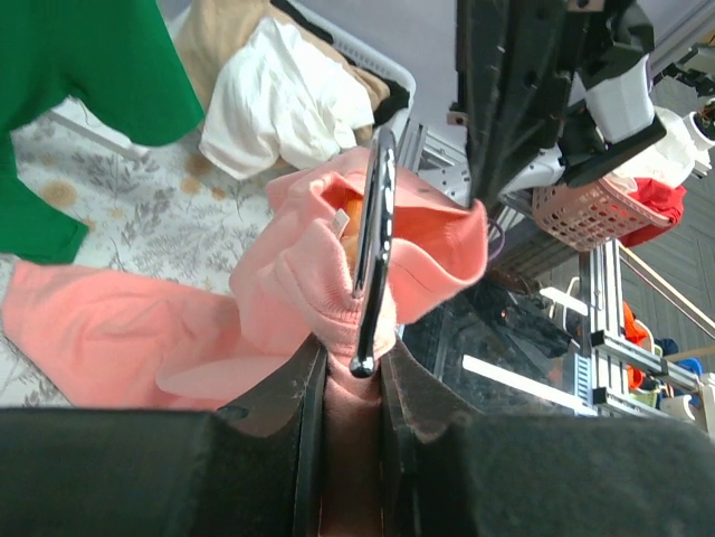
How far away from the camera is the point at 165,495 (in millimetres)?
31

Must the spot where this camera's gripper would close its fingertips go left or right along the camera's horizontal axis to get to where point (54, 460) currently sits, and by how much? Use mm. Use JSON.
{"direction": "left", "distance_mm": 19}

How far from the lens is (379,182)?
10.4cm

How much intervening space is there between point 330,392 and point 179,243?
53.6cm

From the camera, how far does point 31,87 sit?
0.424 meters

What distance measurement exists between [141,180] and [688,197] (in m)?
3.598

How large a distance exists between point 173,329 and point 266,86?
32.1cm

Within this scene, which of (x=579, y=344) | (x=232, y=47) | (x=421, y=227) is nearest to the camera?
(x=421, y=227)

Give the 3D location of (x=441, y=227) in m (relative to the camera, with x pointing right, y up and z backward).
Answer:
(0.049, 0.028, -0.264)

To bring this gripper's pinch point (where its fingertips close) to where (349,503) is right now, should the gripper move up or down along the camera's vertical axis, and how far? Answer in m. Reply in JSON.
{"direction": "down", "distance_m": 0.035}

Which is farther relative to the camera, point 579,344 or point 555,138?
point 579,344

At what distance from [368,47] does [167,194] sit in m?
0.419

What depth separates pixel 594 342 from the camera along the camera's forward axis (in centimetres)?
81.0

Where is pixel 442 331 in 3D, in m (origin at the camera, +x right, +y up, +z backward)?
(0.133, -0.092, -0.699)

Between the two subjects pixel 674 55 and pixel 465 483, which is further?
pixel 674 55

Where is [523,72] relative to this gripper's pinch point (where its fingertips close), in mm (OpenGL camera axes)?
(96, 133, -94)

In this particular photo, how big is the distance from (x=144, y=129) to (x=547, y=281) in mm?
738

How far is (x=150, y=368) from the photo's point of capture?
0.507 metres

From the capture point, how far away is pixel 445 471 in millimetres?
41

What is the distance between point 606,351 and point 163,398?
0.758 metres

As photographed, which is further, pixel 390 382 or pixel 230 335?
pixel 230 335

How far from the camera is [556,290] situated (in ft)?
2.793

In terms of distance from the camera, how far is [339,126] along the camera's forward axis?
0.590 meters

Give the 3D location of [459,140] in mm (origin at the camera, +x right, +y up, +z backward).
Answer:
(203, 273, -884)

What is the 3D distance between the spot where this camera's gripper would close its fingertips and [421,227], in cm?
13.2

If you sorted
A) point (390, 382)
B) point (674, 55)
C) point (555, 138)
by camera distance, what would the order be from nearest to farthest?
point (390, 382) → point (555, 138) → point (674, 55)

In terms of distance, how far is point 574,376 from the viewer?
2.522 feet
